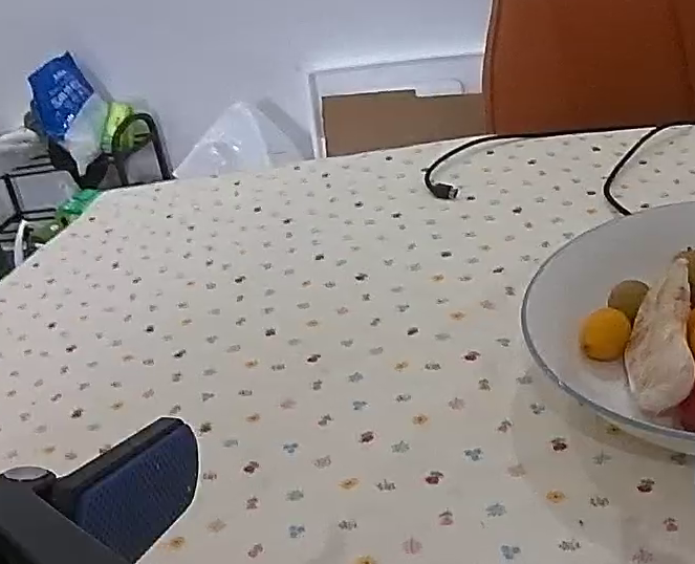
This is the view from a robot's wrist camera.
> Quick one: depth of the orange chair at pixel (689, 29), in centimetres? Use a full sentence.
Relative to the camera, the orange chair at pixel (689, 29) sits at a depth of 74.5 cm.
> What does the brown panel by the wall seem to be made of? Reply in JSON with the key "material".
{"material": "cardboard"}
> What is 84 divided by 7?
84 divided by 7 is 12.
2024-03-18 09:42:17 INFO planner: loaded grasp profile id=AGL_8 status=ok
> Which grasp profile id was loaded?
The loaded grasp profile id was AGL_8.
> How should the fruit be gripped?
Gently, to avoid bruising it.
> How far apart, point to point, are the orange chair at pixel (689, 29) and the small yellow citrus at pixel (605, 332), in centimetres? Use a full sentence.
The estimated distance from the small yellow citrus at pixel (605, 332) to the orange chair at pixel (689, 29) is 54.3 cm.
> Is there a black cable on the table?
Yes, there is.
